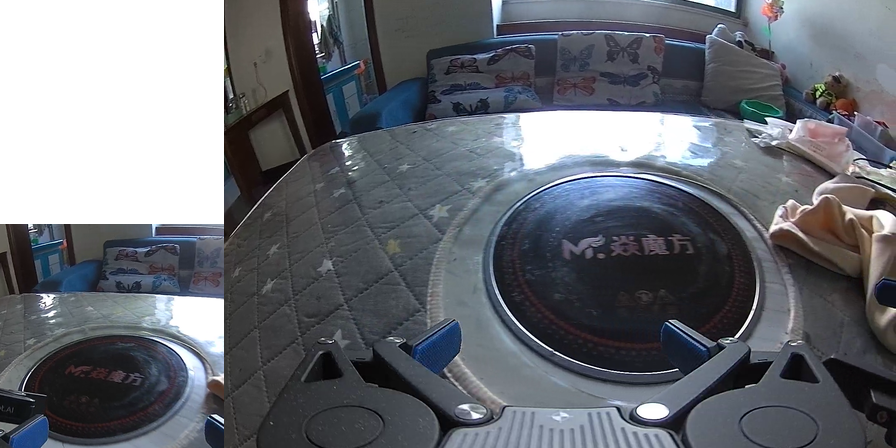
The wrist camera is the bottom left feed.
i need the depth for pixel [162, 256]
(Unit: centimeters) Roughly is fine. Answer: 174 centimeters
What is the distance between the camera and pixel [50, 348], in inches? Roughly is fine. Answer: 16 inches
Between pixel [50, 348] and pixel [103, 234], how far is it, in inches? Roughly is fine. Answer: 75 inches
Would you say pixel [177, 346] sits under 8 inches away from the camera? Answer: nope
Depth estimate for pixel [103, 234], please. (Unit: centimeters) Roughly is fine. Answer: 207 centimeters
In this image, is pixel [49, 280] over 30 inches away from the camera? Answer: yep
